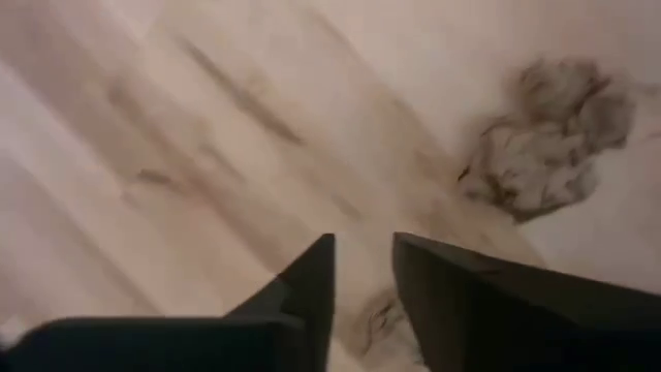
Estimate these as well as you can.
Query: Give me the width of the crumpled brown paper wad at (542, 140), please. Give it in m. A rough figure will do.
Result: About 0.06 metres
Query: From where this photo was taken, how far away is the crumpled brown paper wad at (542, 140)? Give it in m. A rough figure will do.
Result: About 0.19 metres
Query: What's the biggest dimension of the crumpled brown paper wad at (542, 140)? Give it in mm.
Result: About 88 millimetres
